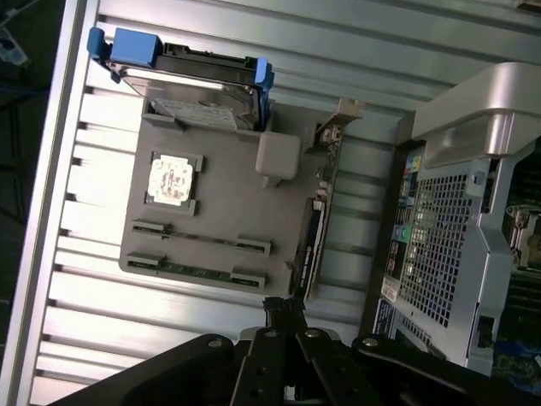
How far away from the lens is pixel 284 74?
0.371 metres

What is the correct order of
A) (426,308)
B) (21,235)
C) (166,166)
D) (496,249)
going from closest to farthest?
(496,249) → (426,308) → (166,166) → (21,235)

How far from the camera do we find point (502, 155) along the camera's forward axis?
0.713ft

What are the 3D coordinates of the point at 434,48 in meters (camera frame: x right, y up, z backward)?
(0.183, 0.173, -0.375)

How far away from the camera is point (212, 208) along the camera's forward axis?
1.181 ft

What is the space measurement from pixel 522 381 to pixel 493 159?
29.1 cm

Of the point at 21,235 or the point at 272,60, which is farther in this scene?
the point at 21,235

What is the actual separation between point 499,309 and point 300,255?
15.3 cm

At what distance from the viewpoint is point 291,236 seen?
361mm

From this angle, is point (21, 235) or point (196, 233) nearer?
point (196, 233)

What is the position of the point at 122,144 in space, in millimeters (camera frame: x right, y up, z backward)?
(-162, 64, -367)

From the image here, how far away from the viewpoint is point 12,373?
364mm

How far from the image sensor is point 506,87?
0.209 meters

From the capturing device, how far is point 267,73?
20.8cm

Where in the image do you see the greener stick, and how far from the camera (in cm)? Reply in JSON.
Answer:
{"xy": [196, 270], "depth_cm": 35.2}

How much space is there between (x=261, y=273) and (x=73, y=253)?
8.20 inches

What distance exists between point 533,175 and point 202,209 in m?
0.354

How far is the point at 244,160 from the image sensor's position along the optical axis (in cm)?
36.1
